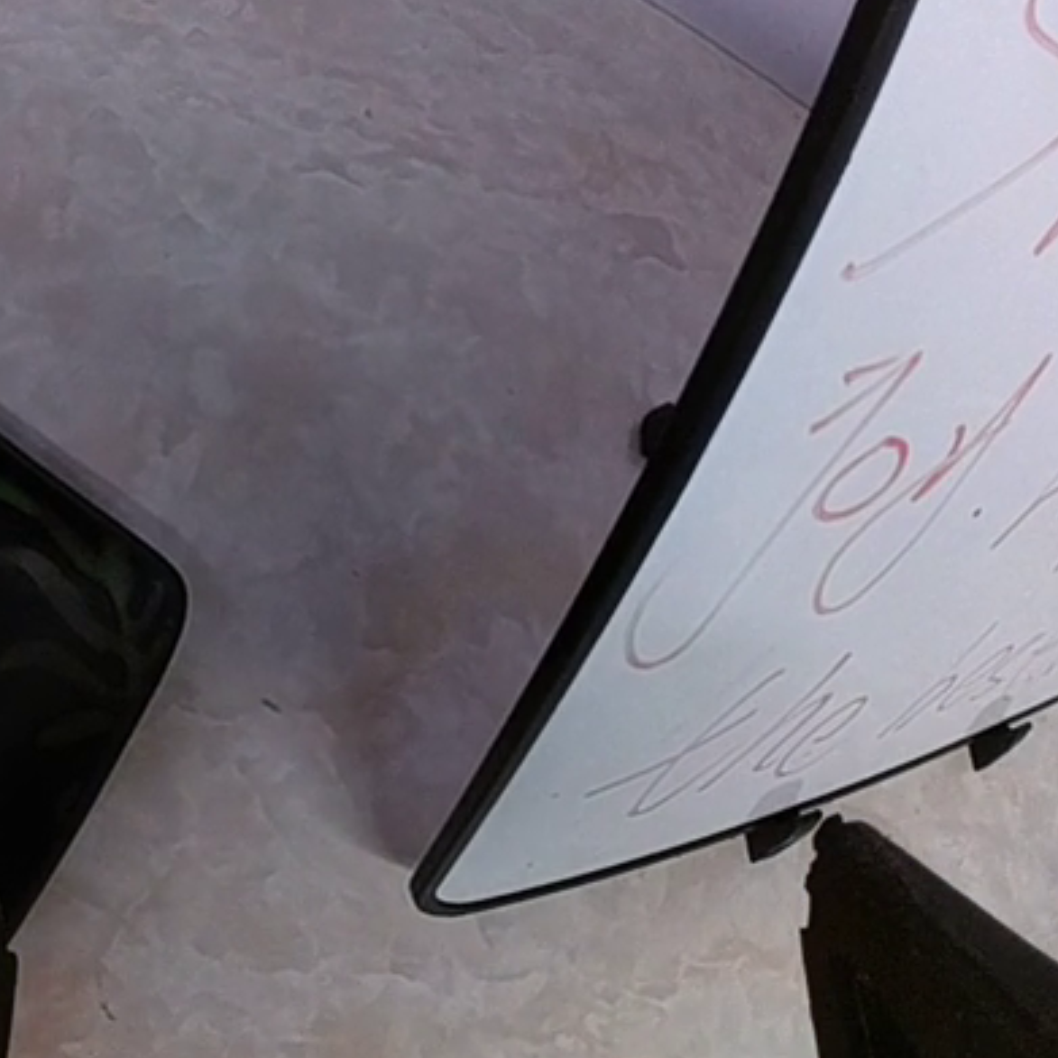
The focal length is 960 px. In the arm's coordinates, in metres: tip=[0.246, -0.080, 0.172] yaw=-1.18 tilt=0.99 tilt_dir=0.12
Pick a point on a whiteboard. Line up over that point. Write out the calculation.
Whiteboard: at (959, 461)
Where the gripper would land: (169, 885)
Gap right in the picture ~ 0.123 m
Gap up in the picture ~ 0.071 m
Picture right, in the arm's axes = (cos(yaw), sin(yaw)) = (cos(-1.18), sin(-1.18)) = (0.381, -0.925)
Picture up, in the arm's axes = (-sin(yaw), cos(yaw)) = (0.925, 0.381)
Move = gap right * picture right + gap up * picture up = 0.123 * (0.381, -0.925) + 0.071 * (0.925, 0.381) = (0.113, -0.087) m
Target = tip + move = (0.246, -0.080) + (0.113, -0.087) = (0.359, -0.167) m
Length of the move = sqrt(0.113**2 + (-0.087)**2) = 0.143 m
Lined up to begin with (within 0.02 m)? 0.143 >= 0.02, so no
